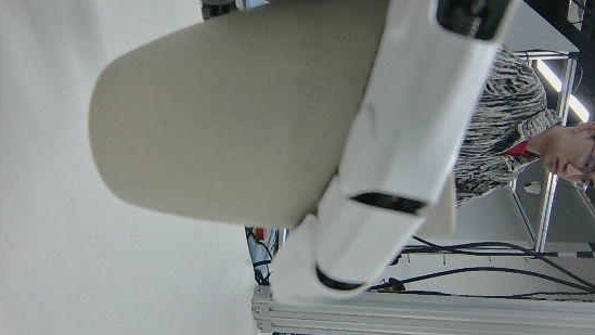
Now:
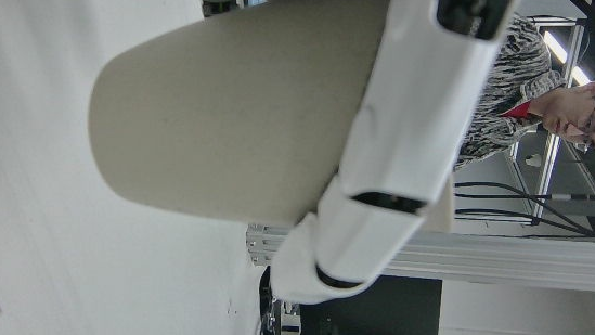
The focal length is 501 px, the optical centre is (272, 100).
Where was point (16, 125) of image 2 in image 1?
[31, 258]
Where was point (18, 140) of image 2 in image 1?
[33, 272]
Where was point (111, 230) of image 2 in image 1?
out of view
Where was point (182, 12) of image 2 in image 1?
hidden
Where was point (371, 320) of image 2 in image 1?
out of view
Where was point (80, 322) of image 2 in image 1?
out of view
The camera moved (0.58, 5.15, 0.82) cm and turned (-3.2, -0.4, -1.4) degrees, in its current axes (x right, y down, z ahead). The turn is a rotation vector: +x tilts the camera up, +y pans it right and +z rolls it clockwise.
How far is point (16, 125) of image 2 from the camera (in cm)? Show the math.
Match in image 1: (31, 258)
Lens distortion: small
With the camera's turn undone = (31, 258) rotated by (3.2, 0.4, 1.4) degrees = (36, 222)
Shift in y = 222 - 125 = 97 px
Pixels from centre = 222 - 100 = 122 px
Depth = (focal length * move down - pixels from centre * move ahead) / shift = (501 * 5.15 - 122 * 0.82) / 97 = (2580.15 - 100.04) / 97 = 2480.11 / 97 = 25.6 cm
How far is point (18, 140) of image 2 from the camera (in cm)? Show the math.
Match in image 1: (33, 272)
Lens distortion: small
With the camera's turn undone = (33, 272) rotated by (3.2, 0.4, 1.4) degrees = (38, 235)
Shift in y = 235 - 140 = 95 px
Pixels from centre = 235 - 100 = 135 px
Depth = (focal length * move down - pixels from centre * move ahead) / shift = (501 * 5.15 - 135 * 0.82) / 95 = (2580.15 - 110.7) / 95 = 2469.45 / 95 = 26.0 cm
